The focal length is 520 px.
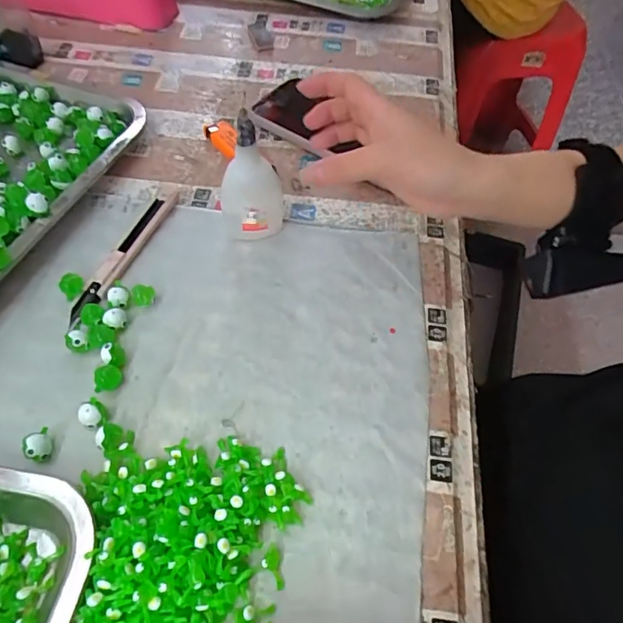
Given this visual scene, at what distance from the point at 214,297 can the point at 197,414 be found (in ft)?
0.303

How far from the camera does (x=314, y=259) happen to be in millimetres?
391

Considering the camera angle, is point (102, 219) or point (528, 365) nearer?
point (102, 219)

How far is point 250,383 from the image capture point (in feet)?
1.073

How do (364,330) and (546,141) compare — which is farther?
(546,141)

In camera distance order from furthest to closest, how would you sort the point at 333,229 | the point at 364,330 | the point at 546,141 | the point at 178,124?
1. the point at 546,141
2. the point at 178,124
3. the point at 333,229
4. the point at 364,330

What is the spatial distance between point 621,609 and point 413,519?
0.366 ft

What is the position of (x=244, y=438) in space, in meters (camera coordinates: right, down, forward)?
(-0.040, 0.075, 0.306)

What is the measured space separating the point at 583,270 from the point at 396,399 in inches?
5.97

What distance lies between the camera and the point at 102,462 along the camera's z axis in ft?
0.953

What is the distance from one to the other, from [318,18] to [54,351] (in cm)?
47.3

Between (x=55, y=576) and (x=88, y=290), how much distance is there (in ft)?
0.602

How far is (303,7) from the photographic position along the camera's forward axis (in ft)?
1.944

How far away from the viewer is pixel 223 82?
52.7 cm

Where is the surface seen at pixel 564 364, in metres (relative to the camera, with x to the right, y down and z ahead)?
(0.621, 0.131, 1.273)

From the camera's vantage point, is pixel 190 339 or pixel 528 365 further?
pixel 528 365

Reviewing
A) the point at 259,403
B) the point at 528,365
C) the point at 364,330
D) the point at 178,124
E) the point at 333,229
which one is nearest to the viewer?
the point at 259,403

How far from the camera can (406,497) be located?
0.946ft

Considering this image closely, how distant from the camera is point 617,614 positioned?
26.5 cm

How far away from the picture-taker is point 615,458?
1.002 ft

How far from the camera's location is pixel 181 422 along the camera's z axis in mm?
311

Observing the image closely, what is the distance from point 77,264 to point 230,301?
0.120 metres

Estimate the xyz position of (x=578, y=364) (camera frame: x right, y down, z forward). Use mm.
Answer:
(646, 129, 1258)
